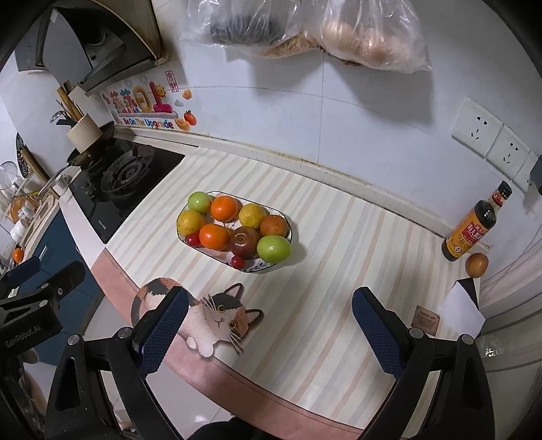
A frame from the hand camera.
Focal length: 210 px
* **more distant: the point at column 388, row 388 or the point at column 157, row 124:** The point at column 157, row 124.
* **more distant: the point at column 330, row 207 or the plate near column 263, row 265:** The point at column 330, row 207.
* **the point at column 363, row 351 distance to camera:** 12 inches.
